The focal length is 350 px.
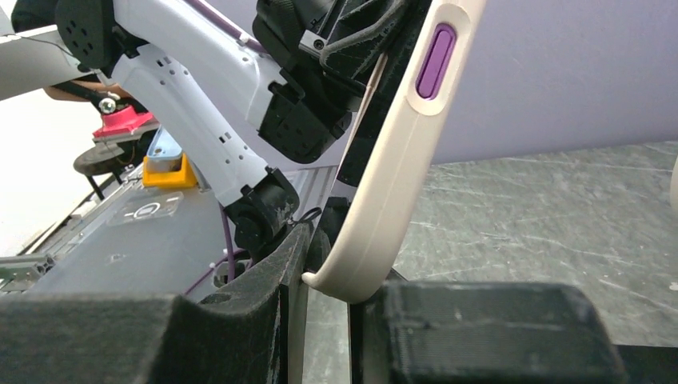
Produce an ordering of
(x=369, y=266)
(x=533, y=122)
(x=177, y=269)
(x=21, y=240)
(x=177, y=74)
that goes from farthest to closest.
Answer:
1. (x=21, y=240)
2. (x=533, y=122)
3. (x=177, y=269)
4. (x=177, y=74)
5. (x=369, y=266)

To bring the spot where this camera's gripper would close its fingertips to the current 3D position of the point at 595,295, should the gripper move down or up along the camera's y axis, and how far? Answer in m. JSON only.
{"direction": "down", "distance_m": 0.099}

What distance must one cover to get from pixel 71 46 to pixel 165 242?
0.37 meters

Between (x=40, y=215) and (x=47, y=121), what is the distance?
639mm

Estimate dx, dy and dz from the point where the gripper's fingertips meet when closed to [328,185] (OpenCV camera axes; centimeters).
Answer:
(-2.9, -2.9, 55.1)

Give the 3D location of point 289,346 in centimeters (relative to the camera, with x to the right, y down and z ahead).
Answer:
(-1.4, 3.9, 8.6)

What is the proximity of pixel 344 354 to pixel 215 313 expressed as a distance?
0.38 metres

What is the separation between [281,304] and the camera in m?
0.08

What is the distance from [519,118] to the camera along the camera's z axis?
64.1 centimetres

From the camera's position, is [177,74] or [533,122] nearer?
[177,74]

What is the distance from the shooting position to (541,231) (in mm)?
482

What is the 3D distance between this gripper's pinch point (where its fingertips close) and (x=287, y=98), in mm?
190

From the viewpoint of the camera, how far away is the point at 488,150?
2.235 ft

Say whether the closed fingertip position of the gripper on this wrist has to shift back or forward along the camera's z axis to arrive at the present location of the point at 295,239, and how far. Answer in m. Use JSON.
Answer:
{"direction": "back", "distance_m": 0.026}

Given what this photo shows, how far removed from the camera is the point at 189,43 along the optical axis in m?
0.32

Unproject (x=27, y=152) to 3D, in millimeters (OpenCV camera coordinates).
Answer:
(-2061, -247, 2226)

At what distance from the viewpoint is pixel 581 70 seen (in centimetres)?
58.4

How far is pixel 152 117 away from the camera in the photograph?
1.22 m

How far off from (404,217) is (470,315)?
0.112 ft

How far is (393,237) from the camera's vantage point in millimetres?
64

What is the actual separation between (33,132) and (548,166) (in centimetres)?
294.2

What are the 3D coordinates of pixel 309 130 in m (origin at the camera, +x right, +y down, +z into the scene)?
(-0.033, -0.054, 0.314)

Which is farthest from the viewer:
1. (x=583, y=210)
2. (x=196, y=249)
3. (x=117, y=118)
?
(x=117, y=118)

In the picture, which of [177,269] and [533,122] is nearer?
[177,269]

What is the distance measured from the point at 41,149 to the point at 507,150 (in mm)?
2866

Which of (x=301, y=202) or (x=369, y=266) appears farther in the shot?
(x=301, y=202)

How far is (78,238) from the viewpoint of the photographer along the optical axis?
70.9cm
